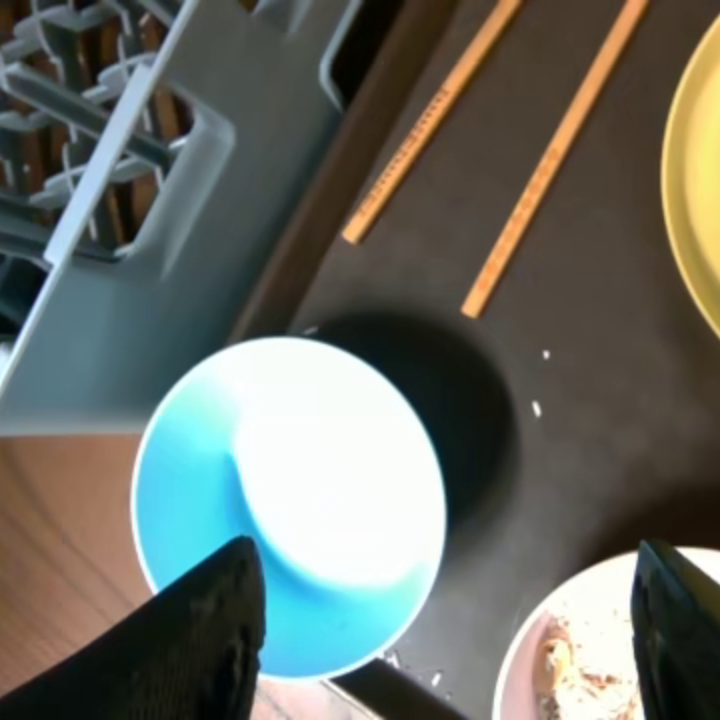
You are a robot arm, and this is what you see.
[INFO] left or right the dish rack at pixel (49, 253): left
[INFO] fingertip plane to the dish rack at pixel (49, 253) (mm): 114
